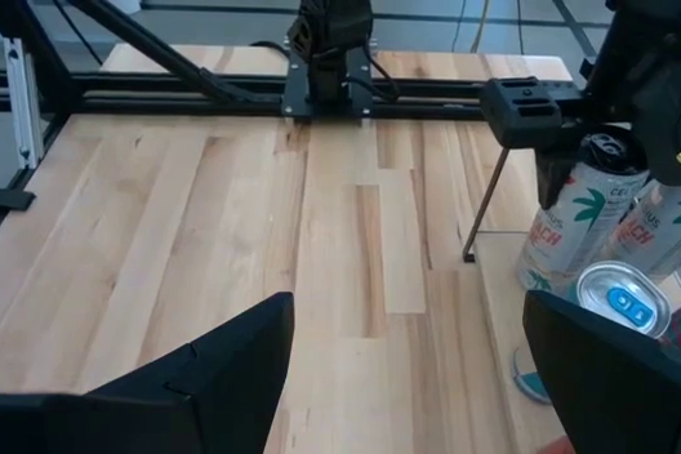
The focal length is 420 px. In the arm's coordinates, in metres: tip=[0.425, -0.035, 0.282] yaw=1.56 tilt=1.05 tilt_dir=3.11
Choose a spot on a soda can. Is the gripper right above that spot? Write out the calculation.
Soda can: pixel (572, 230)
Where the gripper would land: below the picture
Offset right in the picture ≈ 0.145 m
Offset up in the picture ≈ 0.150 m
Picture right, in the arm's axes = (cos(yaw), sin(yaw)) = (cos(1.56), sin(1.56)) = (0.011, 1.000)
Picture up, in the arm's axes = (-sin(yaw), cos(yaw)) = (-1.000, 0.011)
Move = offset right · picture right + offset up · picture up = 0.145 · (0.011, 1.000) + 0.150 · (-1.000, 0.011) = (-0.148, 0.147) m
Goal = tip + move = (0.425, -0.035) + (-0.148, 0.147) = (0.277, 0.112) m
Distance to move = √((-0.148)² + 0.147²) = 0.209 m
Lined up (within 0.02 m)? 0.209 ≥ 0.02, so no
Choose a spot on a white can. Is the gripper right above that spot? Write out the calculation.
White can: pixel (677, 219)
Where the gripper would land: below the picture
Offset right in the picture ≈ 0.219 m
Offset up in the picture ≈ 0.150 m
Picture right, in the arm's axes = (cos(yaw), sin(yaw)) = (cos(1.56), sin(1.56)) = (0.011, 1.000)
Picture up, in the arm's axes = (-sin(yaw), cos(yaw)) = (-1.000, 0.011)
Move = offset right · picture right + offset up · picture up = 0.219 · (0.011, 1.000) + 0.150 · (-1.000, 0.011) = (-0.148, 0.221) m
Goal = tip + move = (0.425, -0.035) + (-0.148, 0.221) = (0.277, 0.186) m
Distance to move = √((-0.148)² + 0.221²) = 0.266 m
Lined up (within 0.02 m)? 0.266 ≥ 0.02, so no
